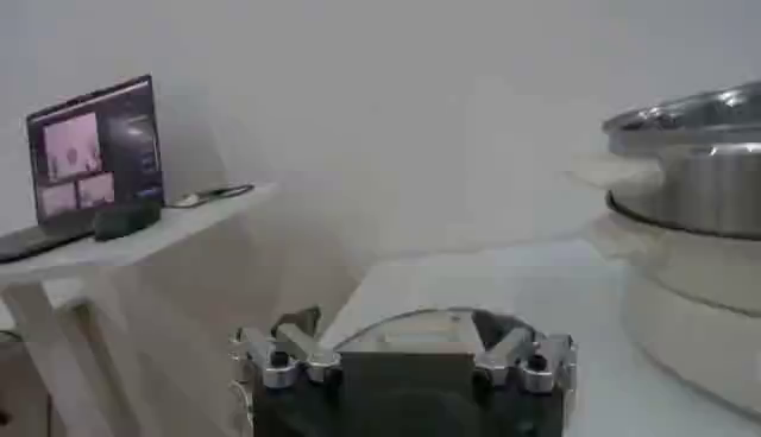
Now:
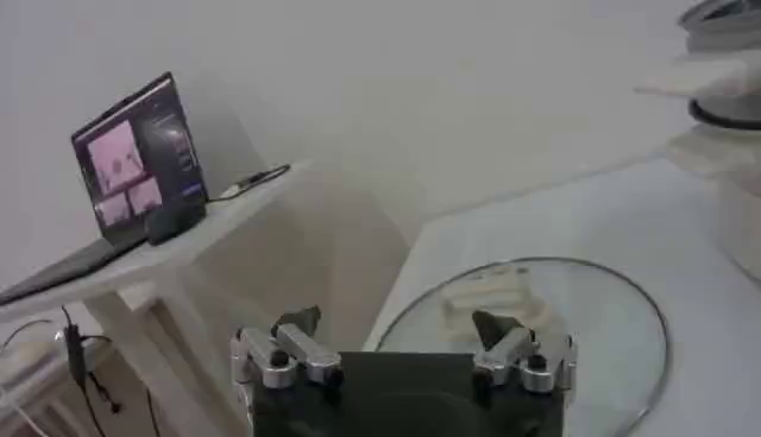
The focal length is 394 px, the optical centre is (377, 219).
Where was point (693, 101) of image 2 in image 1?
[610, 194]
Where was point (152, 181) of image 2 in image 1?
[108, 177]
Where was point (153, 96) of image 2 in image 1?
[127, 95]
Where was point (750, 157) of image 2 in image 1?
[643, 246]
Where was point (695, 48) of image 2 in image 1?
[613, 149]
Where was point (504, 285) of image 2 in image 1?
[435, 329]
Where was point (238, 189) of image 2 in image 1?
[197, 200]
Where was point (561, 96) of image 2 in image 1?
[513, 167]
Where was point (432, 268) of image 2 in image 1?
[374, 307]
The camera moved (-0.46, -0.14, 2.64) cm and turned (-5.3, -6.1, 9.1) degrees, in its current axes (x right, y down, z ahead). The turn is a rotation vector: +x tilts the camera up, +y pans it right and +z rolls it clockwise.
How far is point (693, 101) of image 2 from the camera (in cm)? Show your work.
Match in image 1: (610, 194)
Lens distortion: small
With the camera's turn undone = (610, 194) rotated by (5.3, 6.1, -9.1) degrees = (664, 110)
Parallax in x = 664 - 693 = -29 px
Pixels from centre = 664 - 377 = 287 px
Depth = (focal length * move right - pixels from centre * move ahead) / parallax = (394 * (-0.46) - 287 * 2.64) / (-29) = (-181.24 - 757.68) / (-29) = -938.92 / (-29) = 32.4 cm
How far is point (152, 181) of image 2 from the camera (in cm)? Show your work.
Match in image 1: (108, 177)
Lens distortion: small
With the camera's turn undone = (108, 177) rotated by (5.3, 6.1, -9.1) degrees = (158, 181)
Parallax in x = 158 - 152 = 6 px, too small to triangulate
Depth ≈ 78.5 cm
